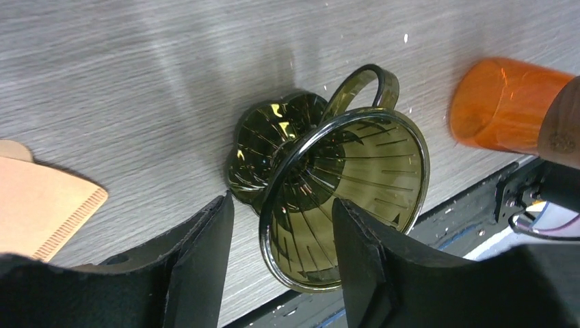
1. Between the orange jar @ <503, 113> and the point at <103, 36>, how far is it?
11.7 inches
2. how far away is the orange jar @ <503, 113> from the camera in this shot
9.9 inches
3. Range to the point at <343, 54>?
8.3 inches
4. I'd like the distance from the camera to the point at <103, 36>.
5.8 inches
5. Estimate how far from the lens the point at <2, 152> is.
5.7 inches
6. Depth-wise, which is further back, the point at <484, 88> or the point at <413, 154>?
The point at <484, 88>
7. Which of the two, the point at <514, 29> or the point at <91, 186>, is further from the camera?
The point at <514, 29>
